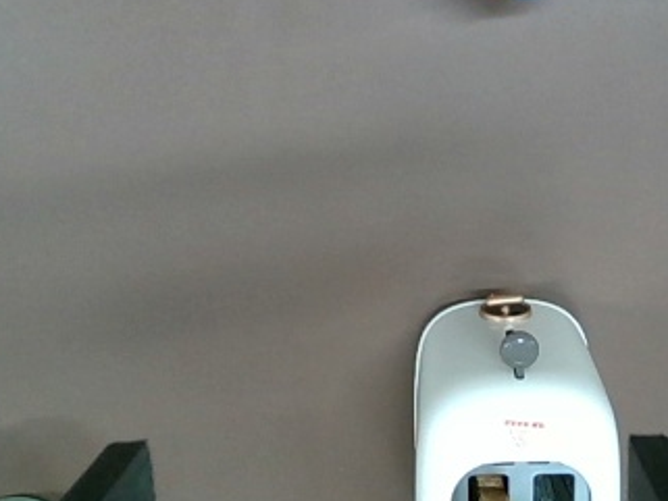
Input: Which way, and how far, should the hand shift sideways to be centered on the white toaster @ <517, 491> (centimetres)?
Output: 6.0 cm right.
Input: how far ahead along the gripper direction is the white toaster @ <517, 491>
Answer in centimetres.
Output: 32.6 cm.
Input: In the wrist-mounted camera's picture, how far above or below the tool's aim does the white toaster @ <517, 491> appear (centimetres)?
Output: 19.1 cm down.
